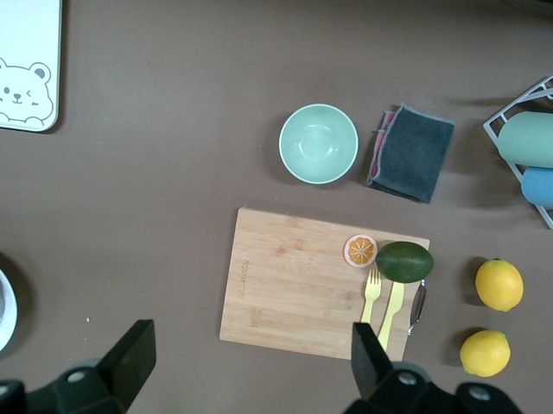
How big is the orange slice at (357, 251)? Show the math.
Physical size: about 5.5 cm
Edge pixels: (344, 251), (377, 251)
Size in pixels = 377 - 344 = 33 px
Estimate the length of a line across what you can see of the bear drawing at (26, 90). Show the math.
Physical size: about 8.9 cm
Edge pixels: (26, 68), (26, 123)
Size in pixels = 123 - 68 = 55 px
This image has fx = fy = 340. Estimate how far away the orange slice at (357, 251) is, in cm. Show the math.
Depth = focal length * physical size / size in pixels = 340 * 5.5 / 33 = 56.7 cm
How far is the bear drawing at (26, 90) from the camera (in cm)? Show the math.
Depth = focal length * physical size / size in pixels = 340 * 8.9 / 55 = 55.0 cm
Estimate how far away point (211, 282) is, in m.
0.591
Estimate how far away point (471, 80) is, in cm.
54.7
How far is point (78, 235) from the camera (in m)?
0.581
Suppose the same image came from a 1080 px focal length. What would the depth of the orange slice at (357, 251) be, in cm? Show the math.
Depth = focal length * physical size / size in pixels = 1080 * 5.5 / 33 = 180.0 cm
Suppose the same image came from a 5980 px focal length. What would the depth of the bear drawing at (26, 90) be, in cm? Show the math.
Depth = focal length * physical size / size in pixels = 5980 * 8.9 / 55 = 967.7 cm
